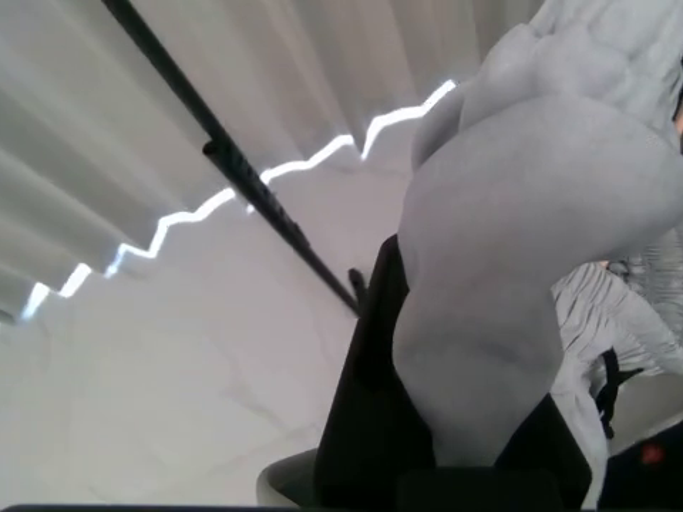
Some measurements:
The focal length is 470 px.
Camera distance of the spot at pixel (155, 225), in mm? 1565 mm
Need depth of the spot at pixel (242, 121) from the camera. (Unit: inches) 53.8 in
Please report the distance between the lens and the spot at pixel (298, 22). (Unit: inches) 45.5 in
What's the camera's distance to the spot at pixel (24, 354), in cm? 154.3 cm
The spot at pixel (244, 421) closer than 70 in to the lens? Yes
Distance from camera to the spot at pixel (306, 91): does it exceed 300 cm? No
